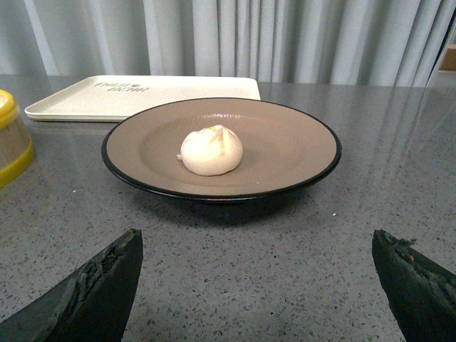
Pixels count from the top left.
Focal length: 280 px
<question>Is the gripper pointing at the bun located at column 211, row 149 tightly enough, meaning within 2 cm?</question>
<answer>nope</answer>
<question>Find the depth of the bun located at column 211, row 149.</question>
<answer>about 24.7 cm</answer>
